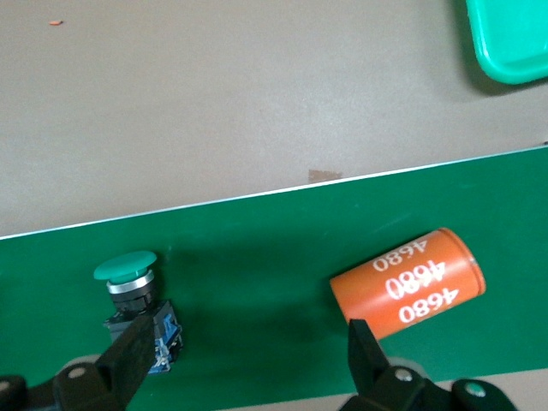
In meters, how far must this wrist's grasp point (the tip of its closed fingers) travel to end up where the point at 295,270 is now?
0.070

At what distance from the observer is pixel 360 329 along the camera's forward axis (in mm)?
135

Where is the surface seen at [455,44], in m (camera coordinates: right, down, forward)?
(0.152, -0.137, 0.277)

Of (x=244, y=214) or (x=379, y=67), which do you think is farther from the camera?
(x=379, y=67)

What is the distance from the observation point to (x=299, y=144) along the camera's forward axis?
29.2 cm

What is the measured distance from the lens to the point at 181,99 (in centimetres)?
29.6

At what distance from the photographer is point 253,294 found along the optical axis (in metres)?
0.230

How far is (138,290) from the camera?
216 millimetres

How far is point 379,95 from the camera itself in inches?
11.21

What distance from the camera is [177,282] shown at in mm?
232

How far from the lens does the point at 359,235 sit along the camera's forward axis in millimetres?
223

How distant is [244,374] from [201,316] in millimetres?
51

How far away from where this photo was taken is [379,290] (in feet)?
0.648

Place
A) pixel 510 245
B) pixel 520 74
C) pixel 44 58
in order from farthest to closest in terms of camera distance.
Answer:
pixel 44 58 → pixel 520 74 → pixel 510 245

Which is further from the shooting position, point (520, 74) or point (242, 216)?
point (520, 74)

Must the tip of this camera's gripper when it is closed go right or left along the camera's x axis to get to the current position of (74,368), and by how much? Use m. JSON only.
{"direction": "left", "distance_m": 0.055}

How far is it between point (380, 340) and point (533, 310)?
103mm

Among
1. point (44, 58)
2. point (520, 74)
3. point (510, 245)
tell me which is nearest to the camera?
point (510, 245)

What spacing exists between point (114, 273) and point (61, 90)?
198mm

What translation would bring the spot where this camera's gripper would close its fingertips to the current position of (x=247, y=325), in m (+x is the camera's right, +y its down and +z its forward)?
(-0.009, 0.024, 0.068)

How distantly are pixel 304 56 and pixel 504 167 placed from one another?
0.178 metres

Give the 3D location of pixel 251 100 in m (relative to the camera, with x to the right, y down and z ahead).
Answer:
(-0.022, -0.094, 0.292)

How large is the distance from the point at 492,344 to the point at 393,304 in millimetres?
90

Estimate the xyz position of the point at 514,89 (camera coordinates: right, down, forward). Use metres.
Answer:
(0.201, -0.099, 0.277)

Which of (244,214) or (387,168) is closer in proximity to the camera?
(244,214)

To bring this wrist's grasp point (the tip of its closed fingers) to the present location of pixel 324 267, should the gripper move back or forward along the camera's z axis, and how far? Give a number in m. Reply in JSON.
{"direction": "forward", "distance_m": 0.062}

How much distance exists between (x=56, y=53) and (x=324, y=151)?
0.260m
